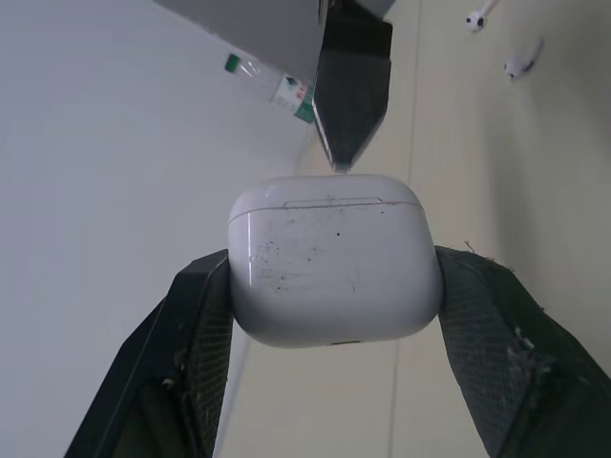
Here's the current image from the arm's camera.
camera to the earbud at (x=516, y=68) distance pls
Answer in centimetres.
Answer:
25.4
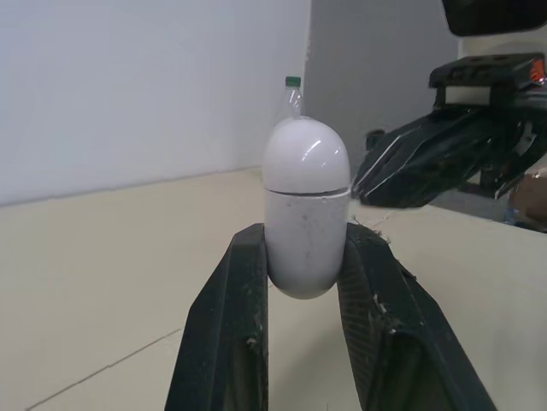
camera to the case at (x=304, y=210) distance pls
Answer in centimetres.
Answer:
7.6
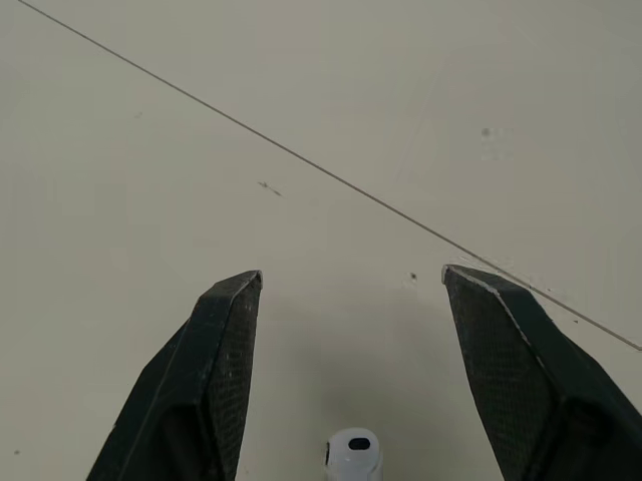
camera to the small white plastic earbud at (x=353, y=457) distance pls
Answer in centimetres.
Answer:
10.2
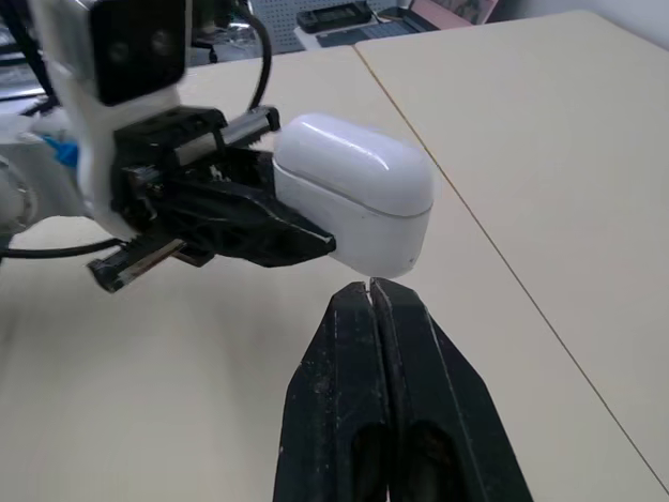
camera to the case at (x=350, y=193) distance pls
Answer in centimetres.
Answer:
11.1
